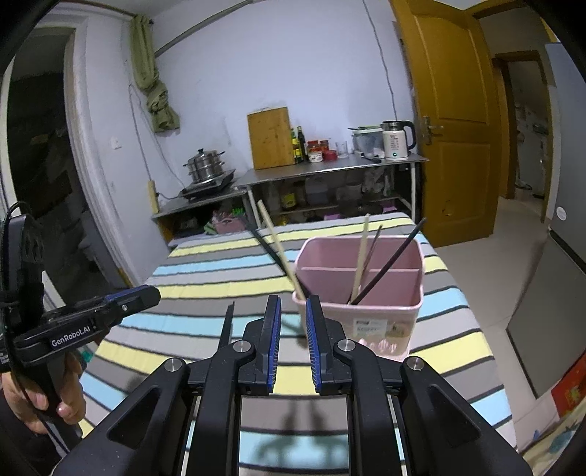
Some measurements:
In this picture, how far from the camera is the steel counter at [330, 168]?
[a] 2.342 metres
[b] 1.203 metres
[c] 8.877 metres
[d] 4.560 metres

[b] 1.203 metres

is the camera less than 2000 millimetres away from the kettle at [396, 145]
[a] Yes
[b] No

[a] Yes

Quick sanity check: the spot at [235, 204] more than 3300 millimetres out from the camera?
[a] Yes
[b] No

[b] No

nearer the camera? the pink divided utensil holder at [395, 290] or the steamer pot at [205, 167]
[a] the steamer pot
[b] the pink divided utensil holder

[b] the pink divided utensil holder

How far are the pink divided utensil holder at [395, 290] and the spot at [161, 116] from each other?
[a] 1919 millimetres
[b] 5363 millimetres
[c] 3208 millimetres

[a] 1919 millimetres

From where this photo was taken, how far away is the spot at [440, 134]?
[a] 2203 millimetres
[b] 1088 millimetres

[b] 1088 millimetres

